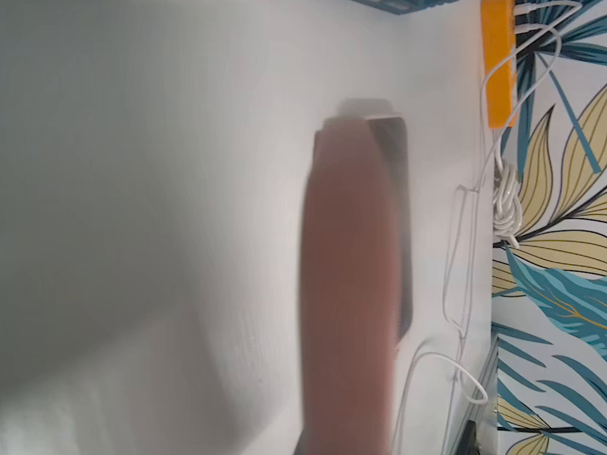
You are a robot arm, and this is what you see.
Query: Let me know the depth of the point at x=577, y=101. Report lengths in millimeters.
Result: 504 mm
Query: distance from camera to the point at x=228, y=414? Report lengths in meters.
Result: 0.149 m
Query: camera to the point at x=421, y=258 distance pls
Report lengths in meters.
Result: 0.313 m
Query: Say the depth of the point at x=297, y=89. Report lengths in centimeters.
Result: 17.1 cm
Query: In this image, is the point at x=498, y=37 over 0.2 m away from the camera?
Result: yes
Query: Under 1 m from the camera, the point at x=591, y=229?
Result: yes
